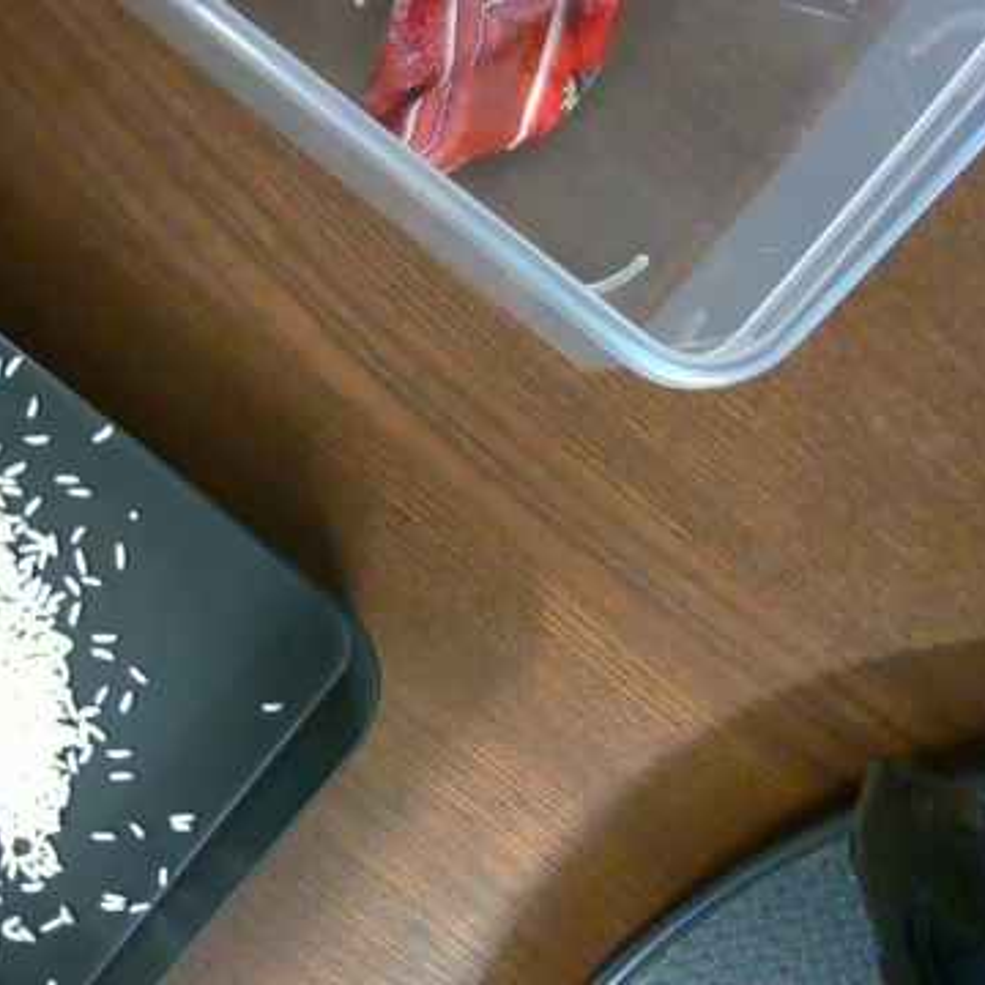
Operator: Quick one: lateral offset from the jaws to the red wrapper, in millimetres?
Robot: 14 millimeters right
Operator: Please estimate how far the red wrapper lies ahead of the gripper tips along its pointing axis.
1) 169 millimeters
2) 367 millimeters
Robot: 1
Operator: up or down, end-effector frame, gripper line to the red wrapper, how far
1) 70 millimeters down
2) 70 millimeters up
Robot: 2
